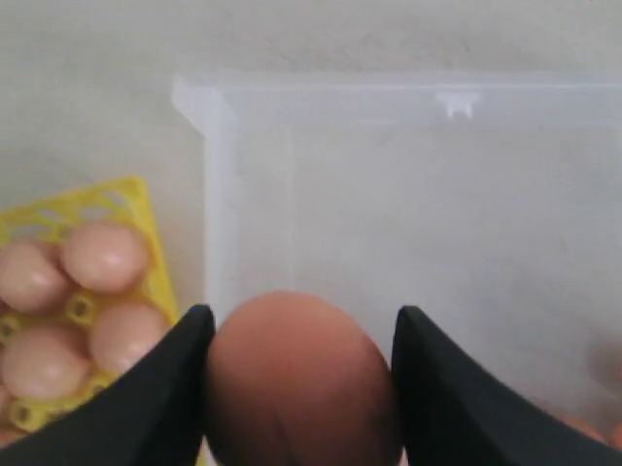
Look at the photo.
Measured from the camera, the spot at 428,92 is 0.35 metres away.
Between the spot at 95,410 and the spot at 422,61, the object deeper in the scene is the spot at 422,61.
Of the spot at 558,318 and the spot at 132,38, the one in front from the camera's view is the spot at 558,318.
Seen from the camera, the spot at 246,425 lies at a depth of 0.09 metres.
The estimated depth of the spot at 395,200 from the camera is 0.34 metres.
